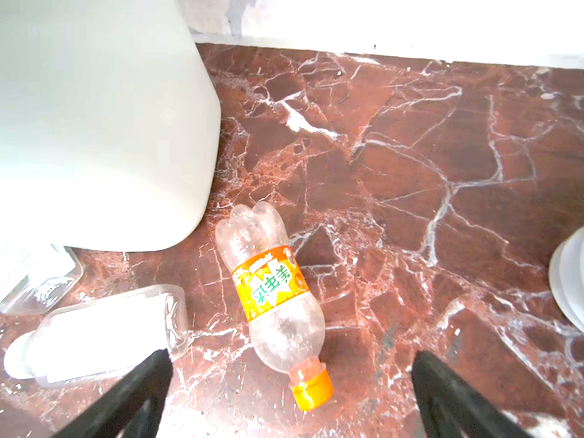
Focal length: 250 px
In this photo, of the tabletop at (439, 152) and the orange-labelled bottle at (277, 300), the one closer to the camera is the orange-labelled bottle.
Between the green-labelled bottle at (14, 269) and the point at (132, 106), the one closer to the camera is the point at (132, 106).
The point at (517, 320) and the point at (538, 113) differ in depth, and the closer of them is the point at (517, 320).
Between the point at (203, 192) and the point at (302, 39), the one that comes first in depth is the point at (203, 192).
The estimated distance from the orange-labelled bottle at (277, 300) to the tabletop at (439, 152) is nine inches.
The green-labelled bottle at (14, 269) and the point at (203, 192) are eight inches apart.
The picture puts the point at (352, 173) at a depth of eleven inches.
